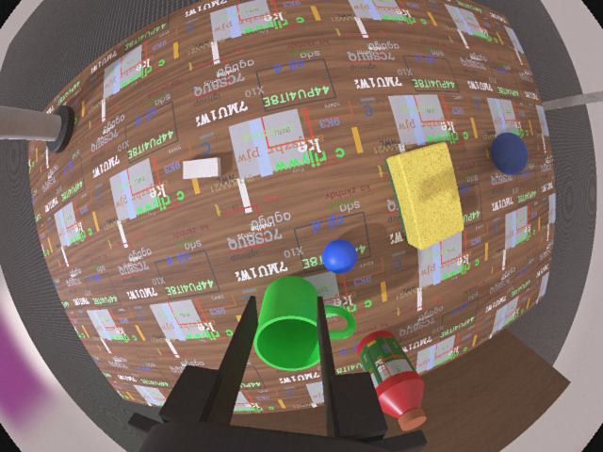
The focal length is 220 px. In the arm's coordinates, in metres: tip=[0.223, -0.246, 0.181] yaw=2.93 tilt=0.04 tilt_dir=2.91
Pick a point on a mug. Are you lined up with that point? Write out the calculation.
Mug: pixel (293, 334)
Where the gripper would land: (289, 247)
Offset right in the image ≈ 0.002 m
Offset up in the image ≈ -0.107 m
Image right, in the arm's axes = (cos(yaw), sin(yaw)) = (cos(2.93), sin(2.93)) = (-0.978, 0.210)
Image up, in the arm's axes = (-sin(yaw), cos(yaw)) = (-0.210, -0.978)
Move = offset right × image right + offset up × image up = 0.002 × (-0.978, 0.210) + (-0.107) × (-0.210, -0.978) = (0.021, 0.105) m
Goal = tip + move = (0.223, -0.246) + (0.021, 0.105) = (0.244, -0.141) m
Length of the move = √(0.021² + 0.105²) = 0.107 m
Lined up (within 0.02 m)? 0.107 ≥ 0.02, so no
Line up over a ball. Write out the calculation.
Ball: pixel (339, 256)
Where the gripper would land: (289, 247)
Offset right in the image ≈ 0.053 m
Offset up in the image ≈ -0.001 m
Image right, in the arm's axes = (cos(yaw), sin(yaw)) = (cos(2.93), sin(2.93)) = (-0.978, 0.210)
Image up, in the arm's axes = (-sin(yaw), cos(yaw)) = (-0.210, -0.978)
Move = offset right × image right + offset up × image up = 0.053 × (-0.978, 0.210) + (-0.001) × (-0.210, -0.978) = (-0.052, 0.012) m
Goal = tip + move = (0.223, -0.246) + (-0.052, 0.012) = (0.171, -0.234) m
Length of the move = √((-0.052)² + 0.012²) = 0.053 m
Lined up already (within 0.02 m)? 0.053 ≥ 0.02, so no
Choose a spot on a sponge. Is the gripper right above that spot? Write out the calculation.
Sponge: pixel (426, 194)
Where the gripper would land: (289, 247)
Offset right in the image ≈ 0.153 m
Offset up in the image ≈ 0.067 m
Image right, in the arm's axes = (cos(yaw), sin(yaw)) = (cos(2.93), sin(2.93)) = (-0.978, 0.210)
Image up, in the arm's axes = (-sin(yaw), cos(yaw)) = (-0.210, -0.978)
Move = offset right × image right + offset up × image up = 0.153 × (-0.978, 0.210) + 0.067 × (-0.210, -0.978) = (-0.164, -0.033) m
Goal = tip + move = (0.223, -0.246) + (-0.164, -0.033) = (0.059, -0.279) m
Length of the move = √((-0.164)² + (-0.033)²) = 0.167 m
Lined up (within 0.02 m)? 0.167 ≥ 0.02, so no
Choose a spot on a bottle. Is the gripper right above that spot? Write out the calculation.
Bottle: pixel (393, 378)
Where the gripper would land: (289, 247)
Offset right in the image ≈ 0.117 m
Offset up in the image ≈ -0.140 m
Image right, in the arm's axes = (cos(yaw), sin(yaw)) = (cos(2.93), sin(2.93)) = (-0.978, 0.210)
Image up, in the arm's axes = (-sin(yaw), cos(yaw)) = (-0.210, -0.978)
Move = offset right × image right + offset up × image up = 0.117 × (-0.978, 0.210) + (-0.140) × (-0.210, -0.978) = (-0.085, 0.161) m
Goal = tip + move = (0.223, -0.246) + (-0.085, 0.161) = (0.138, -0.085) m
Length of the move = √((-0.085)² + 0.161²) = 0.182 m
Lined up (within 0.02 m)? 0.182 ≥ 0.02, so no
